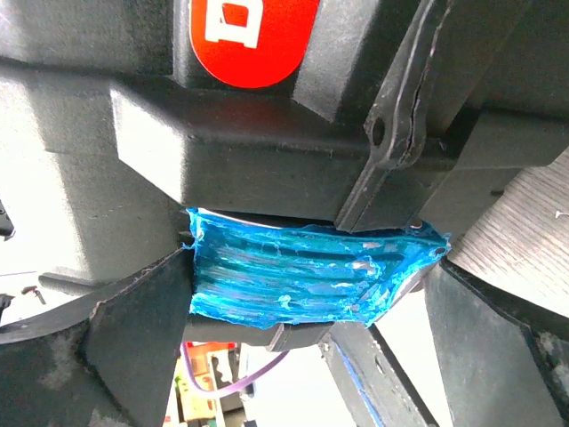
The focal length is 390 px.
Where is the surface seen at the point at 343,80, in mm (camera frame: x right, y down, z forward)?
(14, -32, 91)

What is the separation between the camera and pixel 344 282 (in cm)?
13.1

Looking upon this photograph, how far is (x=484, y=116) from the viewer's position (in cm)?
10.9

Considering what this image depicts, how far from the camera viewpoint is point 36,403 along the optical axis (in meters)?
0.07

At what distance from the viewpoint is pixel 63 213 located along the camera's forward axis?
0.14 meters

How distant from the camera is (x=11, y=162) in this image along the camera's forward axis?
11.8 cm

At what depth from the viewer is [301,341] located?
18.1 centimetres

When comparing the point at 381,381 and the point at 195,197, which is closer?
the point at 195,197

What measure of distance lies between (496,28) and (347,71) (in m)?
0.04

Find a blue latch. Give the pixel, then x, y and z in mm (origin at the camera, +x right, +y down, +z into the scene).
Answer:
(293, 267), at (3, 18, 126)

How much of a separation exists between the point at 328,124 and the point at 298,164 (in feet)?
0.04

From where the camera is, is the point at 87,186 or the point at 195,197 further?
the point at 87,186

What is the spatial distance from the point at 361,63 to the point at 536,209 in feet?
0.46

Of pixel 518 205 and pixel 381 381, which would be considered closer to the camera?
pixel 518 205

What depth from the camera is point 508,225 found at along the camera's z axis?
0.19 meters

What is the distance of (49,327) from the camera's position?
76 mm

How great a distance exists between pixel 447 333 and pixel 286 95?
0.08 metres

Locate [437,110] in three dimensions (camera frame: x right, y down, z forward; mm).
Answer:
(40, -27, 97)
